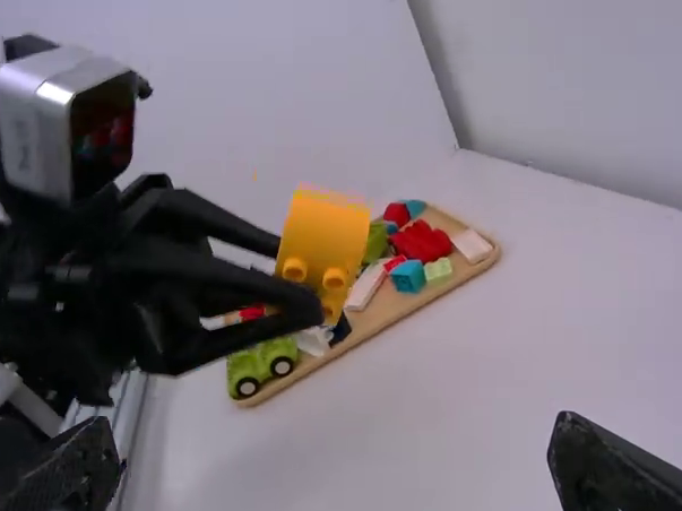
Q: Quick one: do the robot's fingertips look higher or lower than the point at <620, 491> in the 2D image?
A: higher
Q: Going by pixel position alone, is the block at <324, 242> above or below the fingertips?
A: above
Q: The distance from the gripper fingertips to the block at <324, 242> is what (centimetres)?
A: 9.0
